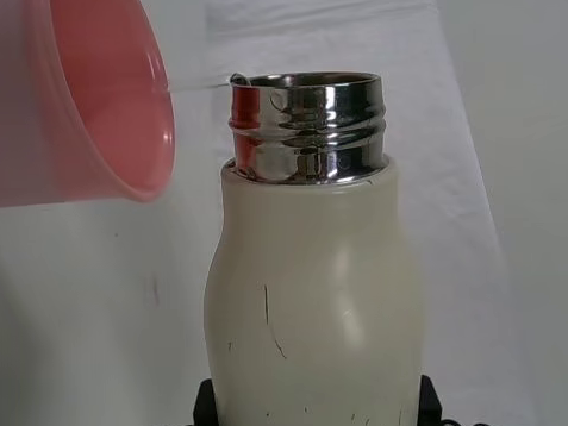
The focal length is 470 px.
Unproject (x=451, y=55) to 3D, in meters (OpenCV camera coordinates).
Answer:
(0.225, -0.211, 0.632)

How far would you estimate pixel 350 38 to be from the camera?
25.20 inches

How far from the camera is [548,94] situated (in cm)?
62.8

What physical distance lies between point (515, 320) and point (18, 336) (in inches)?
18.48

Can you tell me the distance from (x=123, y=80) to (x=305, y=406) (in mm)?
116

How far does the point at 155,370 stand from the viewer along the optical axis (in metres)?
0.30

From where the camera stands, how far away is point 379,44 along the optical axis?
24.84 inches

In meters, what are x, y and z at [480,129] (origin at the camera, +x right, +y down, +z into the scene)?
(0.263, -0.112, 0.626)

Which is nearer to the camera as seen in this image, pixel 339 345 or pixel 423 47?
pixel 339 345

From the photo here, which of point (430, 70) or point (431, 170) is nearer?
point (431, 170)

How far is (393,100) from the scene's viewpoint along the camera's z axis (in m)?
0.60

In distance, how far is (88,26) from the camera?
142 millimetres

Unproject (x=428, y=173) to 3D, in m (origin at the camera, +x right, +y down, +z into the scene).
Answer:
(0.172, -0.047, 0.558)

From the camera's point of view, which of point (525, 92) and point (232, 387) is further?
point (525, 92)

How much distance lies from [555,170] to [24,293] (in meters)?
0.65

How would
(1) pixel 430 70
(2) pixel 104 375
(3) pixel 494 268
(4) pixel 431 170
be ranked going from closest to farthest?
(2) pixel 104 375, (3) pixel 494 268, (4) pixel 431 170, (1) pixel 430 70

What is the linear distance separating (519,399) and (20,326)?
46.1cm

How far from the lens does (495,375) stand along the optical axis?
468 mm

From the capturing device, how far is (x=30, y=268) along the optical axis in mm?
204

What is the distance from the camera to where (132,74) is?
152mm

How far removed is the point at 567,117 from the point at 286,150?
64.0 centimetres

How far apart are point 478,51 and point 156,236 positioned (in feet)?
1.69

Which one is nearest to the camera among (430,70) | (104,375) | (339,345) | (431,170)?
(339,345)
